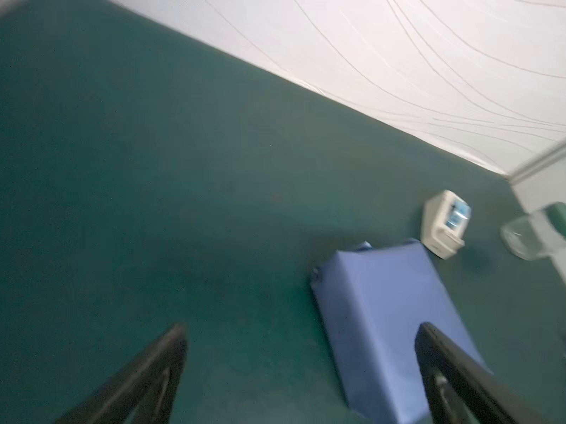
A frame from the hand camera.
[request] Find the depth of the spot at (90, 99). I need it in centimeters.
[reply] 32 cm
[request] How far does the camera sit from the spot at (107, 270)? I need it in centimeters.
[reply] 24 cm
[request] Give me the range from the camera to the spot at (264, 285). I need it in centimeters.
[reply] 28 cm
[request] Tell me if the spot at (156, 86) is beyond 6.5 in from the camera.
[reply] yes
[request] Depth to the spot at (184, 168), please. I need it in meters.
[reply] 0.32 m
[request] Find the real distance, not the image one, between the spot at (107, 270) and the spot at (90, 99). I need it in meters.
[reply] 0.22 m
